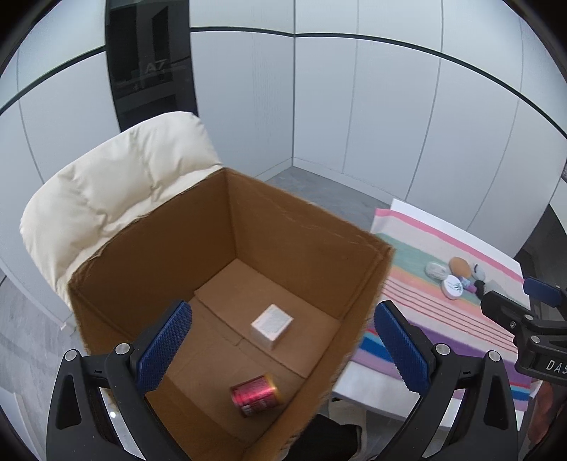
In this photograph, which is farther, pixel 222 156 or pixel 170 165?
pixel 222 156

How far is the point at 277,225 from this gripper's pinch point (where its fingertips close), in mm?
202

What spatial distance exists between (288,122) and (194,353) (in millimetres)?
1438

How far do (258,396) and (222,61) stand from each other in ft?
3.808

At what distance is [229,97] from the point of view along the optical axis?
89.1 centimetres

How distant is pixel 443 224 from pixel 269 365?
570mm

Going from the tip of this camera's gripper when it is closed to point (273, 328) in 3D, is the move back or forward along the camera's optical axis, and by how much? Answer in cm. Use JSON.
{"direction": "forward", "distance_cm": 16.8}

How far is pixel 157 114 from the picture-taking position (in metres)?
0.681

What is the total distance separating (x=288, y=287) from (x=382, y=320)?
12.47 inches

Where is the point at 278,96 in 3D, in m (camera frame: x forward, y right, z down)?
(1.139, -0.018, -0.866)

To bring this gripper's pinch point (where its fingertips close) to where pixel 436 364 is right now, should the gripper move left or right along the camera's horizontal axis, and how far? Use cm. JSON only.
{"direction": "right", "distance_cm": 5.6}

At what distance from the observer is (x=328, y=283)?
327 millimetres

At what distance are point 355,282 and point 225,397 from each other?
10.39 inches

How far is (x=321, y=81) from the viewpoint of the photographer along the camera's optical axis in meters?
1.076

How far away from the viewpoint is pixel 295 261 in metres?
0.347

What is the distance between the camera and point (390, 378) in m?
0.250

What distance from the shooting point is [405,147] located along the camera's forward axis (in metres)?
1.024

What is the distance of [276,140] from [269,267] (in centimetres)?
116.6

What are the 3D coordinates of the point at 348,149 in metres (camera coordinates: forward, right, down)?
(1.277, 0.433, -0.568)

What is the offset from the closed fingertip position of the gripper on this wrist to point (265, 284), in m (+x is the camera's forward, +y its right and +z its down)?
(0.289, -0.032, 0.056)

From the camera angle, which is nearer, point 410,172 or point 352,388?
point 352,388

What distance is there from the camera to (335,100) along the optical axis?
1114mm

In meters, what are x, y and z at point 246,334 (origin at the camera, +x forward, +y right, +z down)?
(0.341, -0.059, 0.162)

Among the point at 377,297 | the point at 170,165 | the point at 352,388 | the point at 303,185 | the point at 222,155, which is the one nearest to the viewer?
the point at 377,297

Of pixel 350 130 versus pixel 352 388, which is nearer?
pixel 352 388

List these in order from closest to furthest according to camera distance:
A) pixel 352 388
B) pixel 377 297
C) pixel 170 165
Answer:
pixel 377 297
pixel 352 388
pixel 170 165

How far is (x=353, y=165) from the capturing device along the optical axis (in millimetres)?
1323
